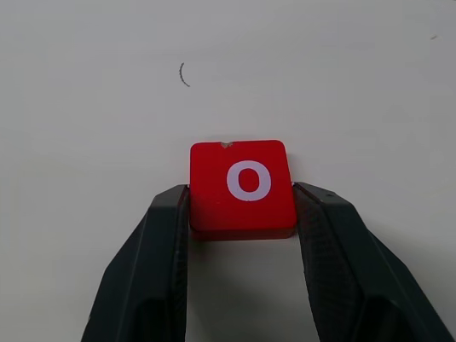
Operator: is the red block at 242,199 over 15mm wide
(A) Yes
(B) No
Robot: (A)
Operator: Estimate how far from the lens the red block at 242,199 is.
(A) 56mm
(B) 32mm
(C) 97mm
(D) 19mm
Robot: (C)
